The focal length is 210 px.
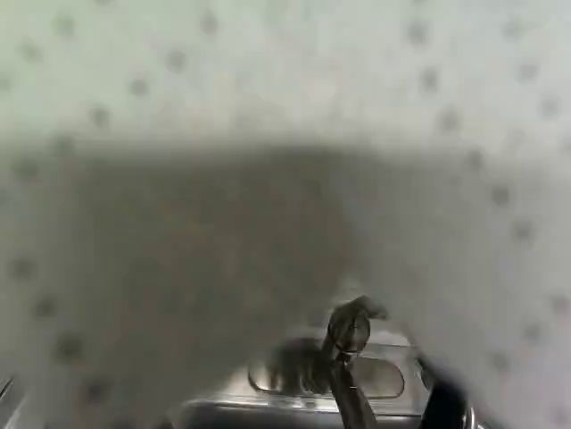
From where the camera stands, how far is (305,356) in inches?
14.64

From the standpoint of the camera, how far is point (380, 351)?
0.390m

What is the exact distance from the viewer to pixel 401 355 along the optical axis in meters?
0.391

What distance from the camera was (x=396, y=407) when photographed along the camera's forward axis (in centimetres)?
33.2

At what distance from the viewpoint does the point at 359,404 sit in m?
0.199

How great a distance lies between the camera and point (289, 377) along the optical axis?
347 mm

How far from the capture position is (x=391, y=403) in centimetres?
33.4
